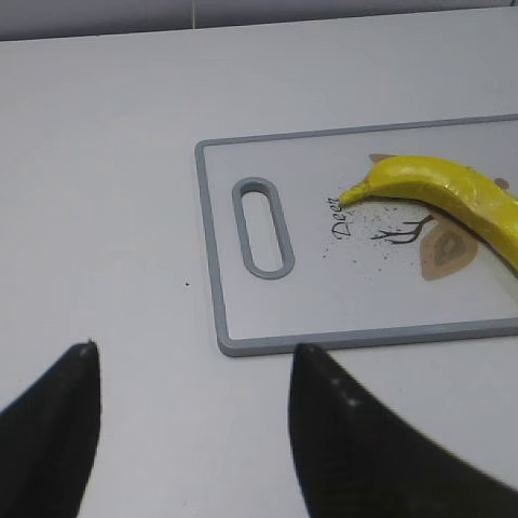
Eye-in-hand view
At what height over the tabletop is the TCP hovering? The tips are 0.228 metres up.
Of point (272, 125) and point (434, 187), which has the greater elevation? Point (434, 187) is higher.
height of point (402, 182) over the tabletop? Its height is 0.030 metres.
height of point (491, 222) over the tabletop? It's 0.030 metres up.
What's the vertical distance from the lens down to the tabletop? It's 0.341 metres up.
